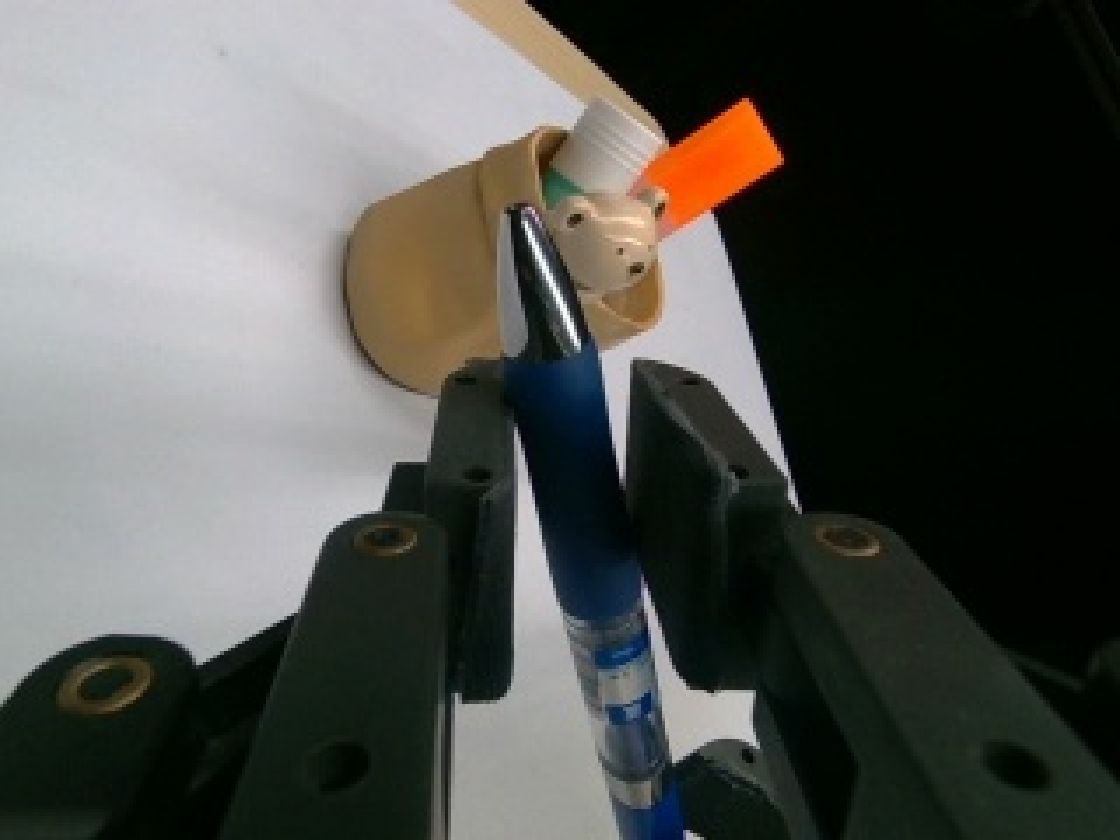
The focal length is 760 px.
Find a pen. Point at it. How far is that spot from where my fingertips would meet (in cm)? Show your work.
Where the fingertips would meet: pixel (584, 433), depth ≈ 11.2 cm
Pen: pixel (551, 358), depth ≈ 9.6 cm
Forward = object depth − fingertip depth = 9.6 − 11.2 = -1.6 cm
Right of the fingertips ≈ -0.6 cm
Down from the fingertips ≈ -1.0 cm
Straight-line distance = √(forward² + right² + down²) = √((-1.6)² + (-0.6)² + (-1.0)²) = 2.0 cm
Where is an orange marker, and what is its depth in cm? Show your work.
Position in the image: (722, 159)
Opposite edges: (686, 139), (724, 198)
Apparent span = √((724 − 686)² + (198 − 139)²) = 70 px
Physical span ≈ 2.3 cm
Depth = focal length × physical span / apparent span = 760 × 2.3 / 70 = 25.0 cm
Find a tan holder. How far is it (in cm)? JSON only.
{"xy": [421, 239], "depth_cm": 23.3}
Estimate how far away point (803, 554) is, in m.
0.072
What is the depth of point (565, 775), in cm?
26.9
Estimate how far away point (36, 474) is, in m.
0.160
